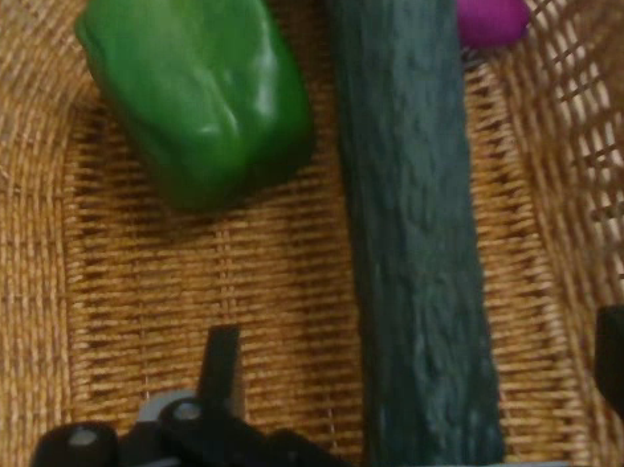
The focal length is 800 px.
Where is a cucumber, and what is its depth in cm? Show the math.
Position in the image: (412, 220)
Opposite edges: (346, 182), (470, 171)
Apparent size = √((470 − 346)² + (182 − 171)²) = 124 px
True size ≈ 3.3 cm
Distance = focal length × true size / apparent size = 800 × 3.3 / 124 = 21.3 cm
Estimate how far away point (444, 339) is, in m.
0.199
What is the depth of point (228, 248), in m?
0.292
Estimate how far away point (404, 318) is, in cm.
20.3
